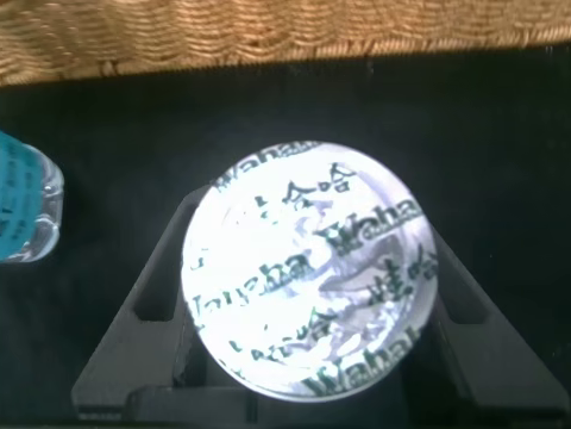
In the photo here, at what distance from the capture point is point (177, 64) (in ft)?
0.664

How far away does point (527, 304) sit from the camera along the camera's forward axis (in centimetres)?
18.1

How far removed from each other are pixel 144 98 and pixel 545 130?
0.208m

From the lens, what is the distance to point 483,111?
8.02 inches

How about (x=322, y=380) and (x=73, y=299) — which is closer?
(x=322, y=380)

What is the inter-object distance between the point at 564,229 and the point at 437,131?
0.075 m

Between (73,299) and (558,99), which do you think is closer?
(73,299)

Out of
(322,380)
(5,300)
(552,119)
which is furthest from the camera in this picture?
(552,119)

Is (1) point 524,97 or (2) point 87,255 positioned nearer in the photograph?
(2) point 87,255

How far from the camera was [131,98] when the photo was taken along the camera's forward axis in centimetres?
20.1

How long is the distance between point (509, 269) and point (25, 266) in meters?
0.232

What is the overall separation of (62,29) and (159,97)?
52 mm

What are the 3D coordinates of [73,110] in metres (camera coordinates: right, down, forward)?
(-0.113, -0.055, 0.200)

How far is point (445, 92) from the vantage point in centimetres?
20.5

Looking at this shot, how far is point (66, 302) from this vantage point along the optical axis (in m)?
0.179

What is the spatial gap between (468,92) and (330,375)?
0.183 metres

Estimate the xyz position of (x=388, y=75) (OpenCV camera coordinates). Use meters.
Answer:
(0.054, -0.073, 0.205)

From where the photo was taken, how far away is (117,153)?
0.195 metres

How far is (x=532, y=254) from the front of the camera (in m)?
0.186

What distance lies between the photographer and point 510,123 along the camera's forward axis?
8.00 inches

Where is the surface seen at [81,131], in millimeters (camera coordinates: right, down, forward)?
(-107, -43, 197)

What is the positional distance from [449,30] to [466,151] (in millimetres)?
63

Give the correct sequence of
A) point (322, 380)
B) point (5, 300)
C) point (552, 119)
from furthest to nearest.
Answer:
point (552, 119), point (5, 300), point (322, 380)
